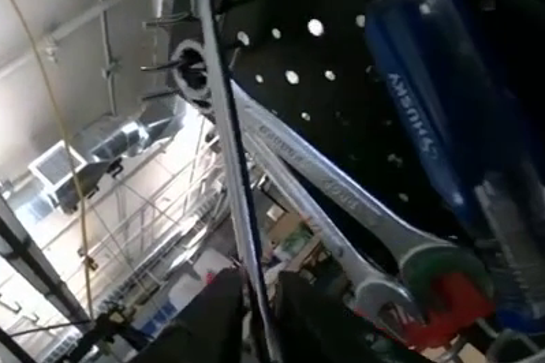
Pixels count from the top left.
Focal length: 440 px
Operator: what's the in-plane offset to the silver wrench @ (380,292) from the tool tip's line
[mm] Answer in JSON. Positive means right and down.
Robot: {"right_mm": 44, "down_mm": 19}
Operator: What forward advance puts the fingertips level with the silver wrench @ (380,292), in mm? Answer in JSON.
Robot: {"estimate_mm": 31}
